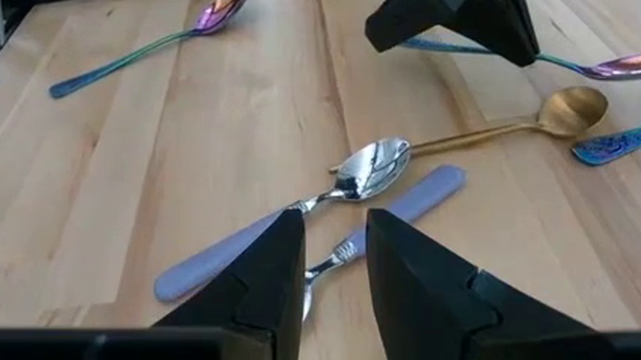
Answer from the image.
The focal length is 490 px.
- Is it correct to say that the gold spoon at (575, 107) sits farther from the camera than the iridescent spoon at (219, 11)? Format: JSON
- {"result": "no"}
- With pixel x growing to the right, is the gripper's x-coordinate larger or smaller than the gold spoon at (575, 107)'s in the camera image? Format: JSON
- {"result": "smaller"}
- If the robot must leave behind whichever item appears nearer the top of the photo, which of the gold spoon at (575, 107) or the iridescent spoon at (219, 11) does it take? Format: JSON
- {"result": "the gold spoon"}
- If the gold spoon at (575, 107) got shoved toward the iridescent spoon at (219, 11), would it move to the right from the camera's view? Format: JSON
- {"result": "no"}
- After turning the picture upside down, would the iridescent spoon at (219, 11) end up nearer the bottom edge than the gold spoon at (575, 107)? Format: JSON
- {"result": "yes"}
